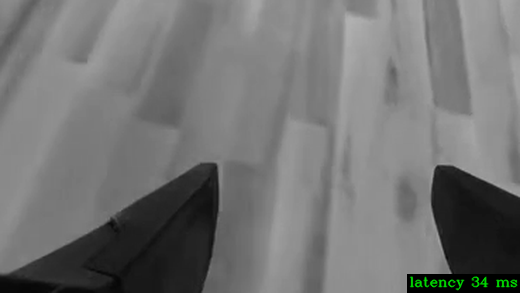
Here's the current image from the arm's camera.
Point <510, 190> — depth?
39.0 cm.
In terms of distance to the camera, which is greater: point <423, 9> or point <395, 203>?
Point <423, 9>.
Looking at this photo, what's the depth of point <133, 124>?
38.2 cm.
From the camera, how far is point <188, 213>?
8.3 cm.
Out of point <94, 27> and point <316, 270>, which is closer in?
Point <316, 270>.
